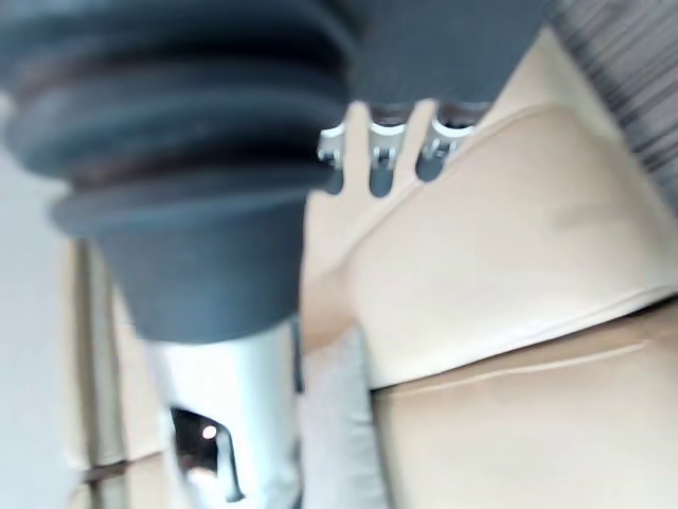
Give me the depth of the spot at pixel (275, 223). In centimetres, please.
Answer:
That's 6.0 centimetres.
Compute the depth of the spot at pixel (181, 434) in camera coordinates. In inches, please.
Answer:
Approximately 2.6 inches.
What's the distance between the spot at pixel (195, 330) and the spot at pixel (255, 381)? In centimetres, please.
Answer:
Approximately 1.7 centimetres.
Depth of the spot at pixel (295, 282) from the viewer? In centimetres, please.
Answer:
Estimated at 6.6 centimetres.
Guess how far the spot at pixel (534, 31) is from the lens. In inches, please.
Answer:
2.6 inches, roughly.
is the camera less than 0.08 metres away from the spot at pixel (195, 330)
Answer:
yep
